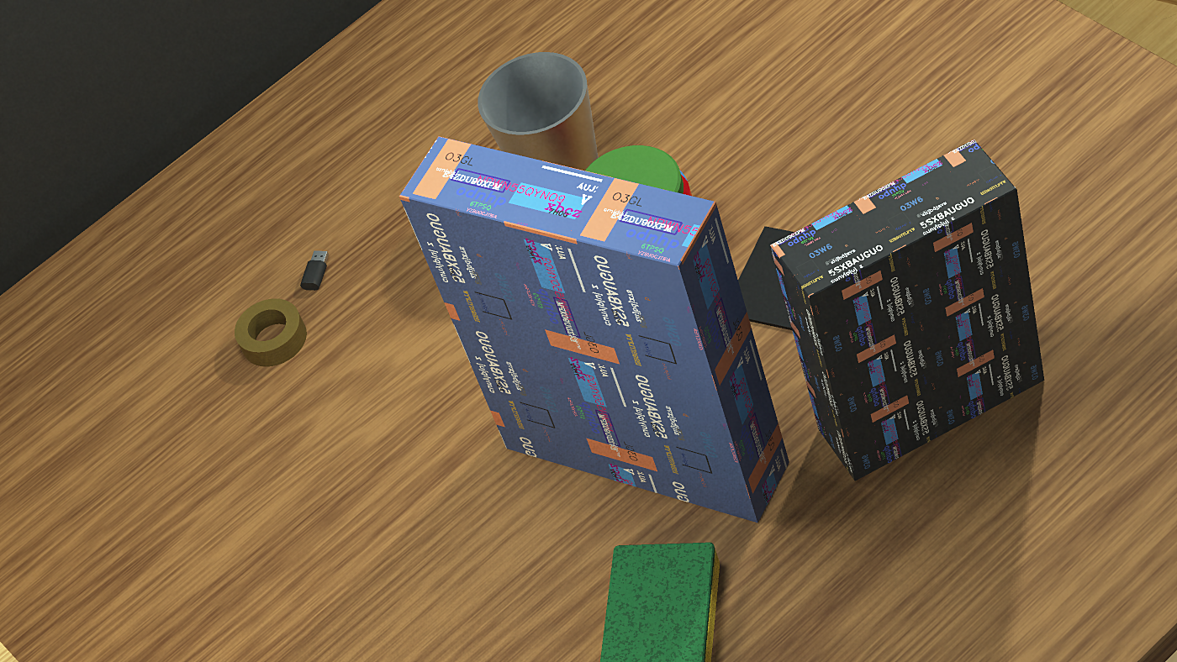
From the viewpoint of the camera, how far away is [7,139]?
213.7 centimetres

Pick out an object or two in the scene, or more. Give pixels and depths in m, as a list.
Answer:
- box (601,323): 1.721 m
- plug (314,271): 2.079 m

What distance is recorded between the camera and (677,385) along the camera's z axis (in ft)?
5.705

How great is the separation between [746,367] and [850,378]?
73 mm

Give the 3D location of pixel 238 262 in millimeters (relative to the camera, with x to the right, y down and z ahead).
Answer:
(-289, -57, 2119)

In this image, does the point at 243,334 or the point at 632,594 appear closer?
the point at 632,594

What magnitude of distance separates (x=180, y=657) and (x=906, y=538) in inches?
21.18

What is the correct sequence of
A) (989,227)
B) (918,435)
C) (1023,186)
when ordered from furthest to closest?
(1023,186)
(918,435)
(989,227)

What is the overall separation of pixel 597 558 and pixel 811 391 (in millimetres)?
196

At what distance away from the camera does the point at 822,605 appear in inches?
70.37

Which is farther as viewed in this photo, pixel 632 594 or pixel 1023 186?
pixel 1023 186

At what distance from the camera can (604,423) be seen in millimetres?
1831

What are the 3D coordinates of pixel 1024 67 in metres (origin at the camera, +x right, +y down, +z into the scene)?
(0.350, -0.212, 2.057)

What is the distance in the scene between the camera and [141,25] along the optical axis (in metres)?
2.171

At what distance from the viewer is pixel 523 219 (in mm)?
1673

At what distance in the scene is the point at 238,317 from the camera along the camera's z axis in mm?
2080

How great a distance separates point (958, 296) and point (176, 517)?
630 mm

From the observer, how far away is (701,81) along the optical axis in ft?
6.984
